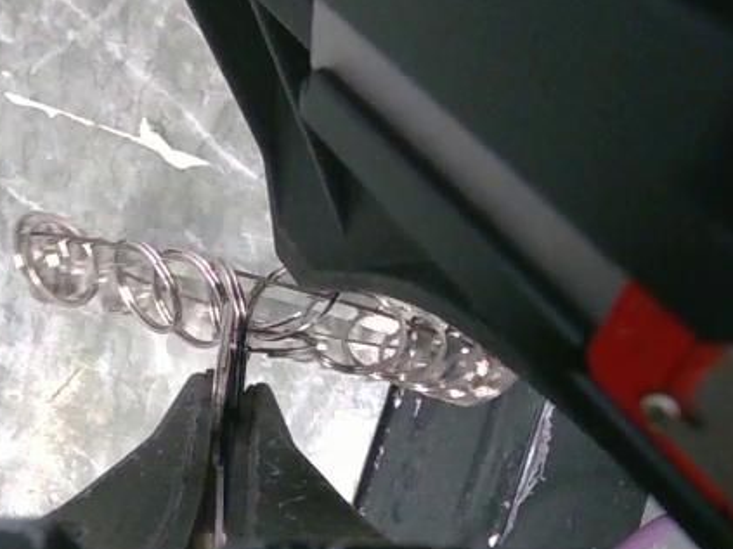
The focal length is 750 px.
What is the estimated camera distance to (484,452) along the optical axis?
32.4 centimetres

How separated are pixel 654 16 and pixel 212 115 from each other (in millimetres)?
287

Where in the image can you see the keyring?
[136, 284]

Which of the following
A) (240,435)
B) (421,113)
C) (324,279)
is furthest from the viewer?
(324,279)

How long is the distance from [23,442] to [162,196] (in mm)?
116

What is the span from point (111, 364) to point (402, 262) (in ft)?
0.730

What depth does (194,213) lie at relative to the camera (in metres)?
0.308

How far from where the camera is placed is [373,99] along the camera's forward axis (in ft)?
0.223

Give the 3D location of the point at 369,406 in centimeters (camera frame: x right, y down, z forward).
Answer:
(0.1, 5.6, 31.8)

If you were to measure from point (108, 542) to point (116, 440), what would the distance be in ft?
0.798

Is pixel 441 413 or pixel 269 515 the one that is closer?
pixel 269 515

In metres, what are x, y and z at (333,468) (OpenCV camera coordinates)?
(-0.015, 0.082, 0.313)

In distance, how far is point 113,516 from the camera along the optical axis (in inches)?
2.98

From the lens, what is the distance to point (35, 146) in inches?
11.62

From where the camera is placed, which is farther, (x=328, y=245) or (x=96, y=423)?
(x=96, y=423)

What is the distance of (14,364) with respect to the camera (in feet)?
0.940

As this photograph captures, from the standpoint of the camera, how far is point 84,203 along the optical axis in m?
0.298

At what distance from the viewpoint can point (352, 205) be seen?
0.366ft
